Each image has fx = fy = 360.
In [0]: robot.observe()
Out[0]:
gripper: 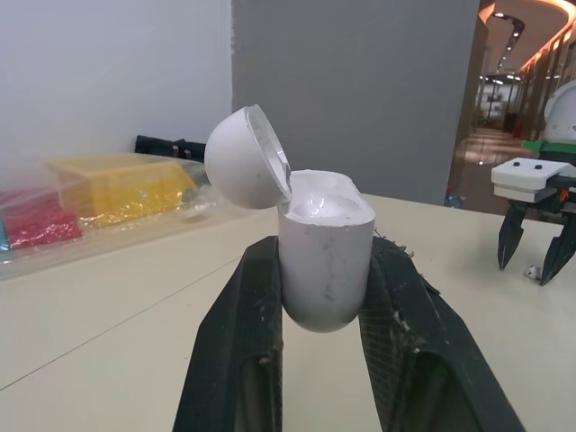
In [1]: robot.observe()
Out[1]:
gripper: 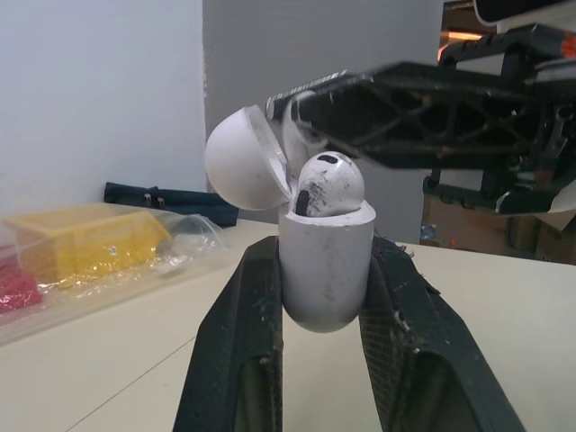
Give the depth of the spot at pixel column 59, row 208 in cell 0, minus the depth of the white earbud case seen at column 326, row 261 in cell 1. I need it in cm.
36.6 centimeters

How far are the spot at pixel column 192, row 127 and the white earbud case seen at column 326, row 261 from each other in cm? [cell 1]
85.9 centimeters

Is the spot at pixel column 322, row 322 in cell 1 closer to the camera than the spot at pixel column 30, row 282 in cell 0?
Yes

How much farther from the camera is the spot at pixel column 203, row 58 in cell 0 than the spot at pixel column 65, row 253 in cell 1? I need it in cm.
39.5 centimeters

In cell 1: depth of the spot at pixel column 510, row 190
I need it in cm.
10.8 centimeters

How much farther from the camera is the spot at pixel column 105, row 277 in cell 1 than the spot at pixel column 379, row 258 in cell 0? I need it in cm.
37.1 centimeters

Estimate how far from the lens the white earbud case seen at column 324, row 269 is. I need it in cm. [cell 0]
7.1 centimeters

